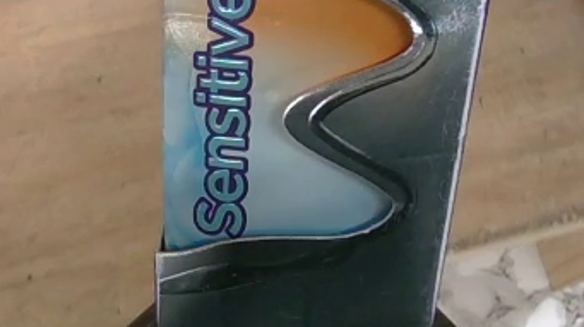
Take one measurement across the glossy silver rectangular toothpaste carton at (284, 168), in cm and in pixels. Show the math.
Physical size: about 4.4 cm
Opposite edges: (165, 168), (458, 168)
Size in the image = 458 - 165 = 293 px
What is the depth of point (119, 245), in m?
0.168
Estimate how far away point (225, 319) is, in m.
0.111
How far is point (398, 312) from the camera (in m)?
0.109
